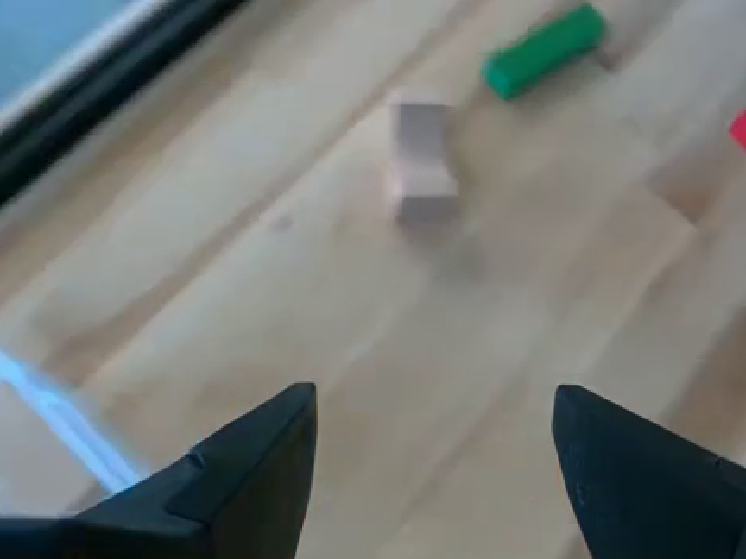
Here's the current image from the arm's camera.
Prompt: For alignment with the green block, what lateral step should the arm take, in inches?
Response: 3.5in to the right

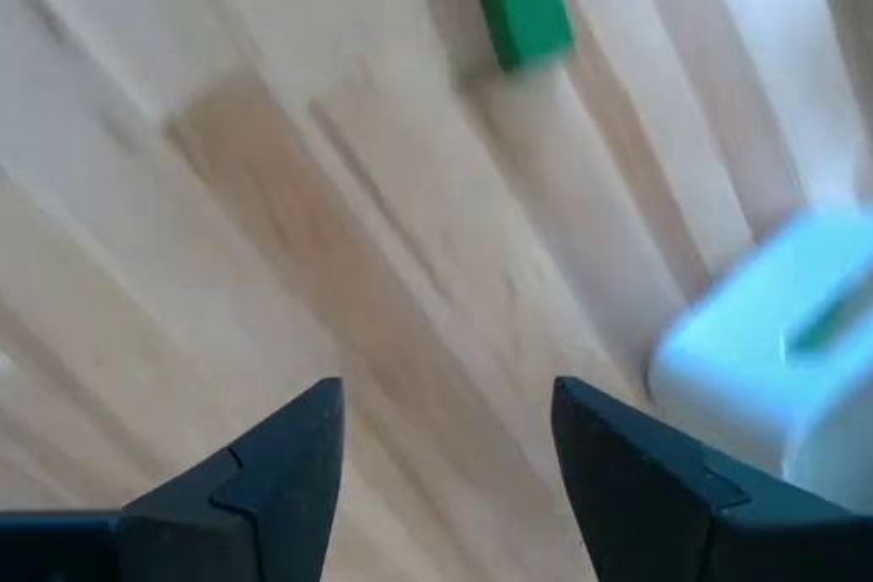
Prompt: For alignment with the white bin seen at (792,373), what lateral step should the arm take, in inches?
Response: 5.0in to the right

